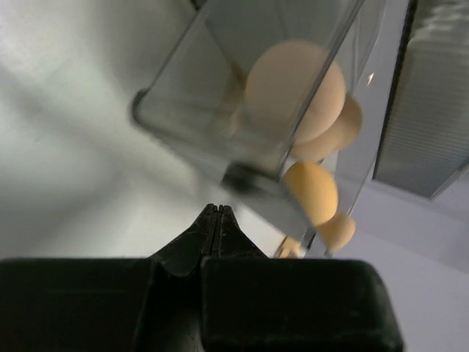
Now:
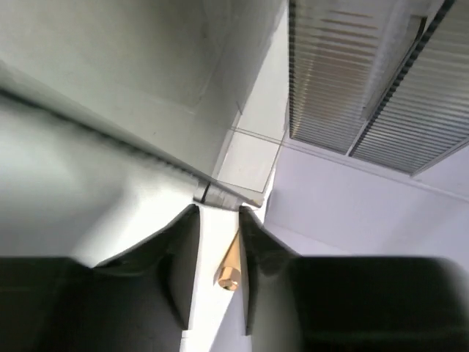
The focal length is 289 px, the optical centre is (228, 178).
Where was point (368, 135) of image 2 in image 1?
[386, 142]
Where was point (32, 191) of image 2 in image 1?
[163, 176]
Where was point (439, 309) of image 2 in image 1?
on the gripper
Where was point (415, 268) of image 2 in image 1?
on the gripper
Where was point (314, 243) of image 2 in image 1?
[372, 241]
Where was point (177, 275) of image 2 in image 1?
on the gripper
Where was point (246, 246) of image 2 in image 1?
on the gripper
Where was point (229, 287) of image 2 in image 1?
hidden
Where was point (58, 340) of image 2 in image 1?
on the gripper
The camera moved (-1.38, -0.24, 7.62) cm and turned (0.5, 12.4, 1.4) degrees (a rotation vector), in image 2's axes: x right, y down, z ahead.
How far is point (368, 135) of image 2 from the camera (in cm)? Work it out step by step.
In image 1: (386, 142)
Lens distortion: small
Without the rotation = (386, 142) rotated by (-0.5, -12.4, -1.4) degrees = (311, 145)
Disparity in x = 311 − 368 = -57 px
Pixels from centre = 311 − 228 = 83 px
Depth = (focal length × move right − pixels from centre × move ahead) / disparity = (289 × (-1.38) − 83 × 7.62) / (-57) = (-398.82 − 632.46) / (-57) = -1031.28 / (-57) = 18.1 cm
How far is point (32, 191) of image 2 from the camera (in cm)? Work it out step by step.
In image 1: (163, 176)
Lens distortion: small
Without the rotation = (163, 176) rotated by (-0.5, -12.4, -1.4) degrees = (93, 181)
Disparity in x = 93 − 32 = 61 px
Pixels from centre = 93 − 228 = -135 px
Depth = (focal length × move right − pixels from centre × move ahead) / disparity = (289 × (-1.38) − (-135) × 7.62) / 61 = (-398.82 − (-1028.7)) / 61 = 629.88 / 61 = 10.3 cm
